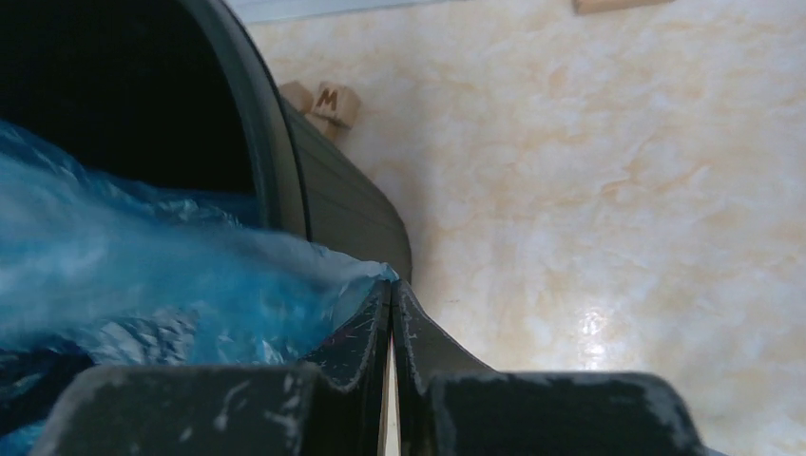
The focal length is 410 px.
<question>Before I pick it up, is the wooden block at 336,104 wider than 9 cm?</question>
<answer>no</answer>
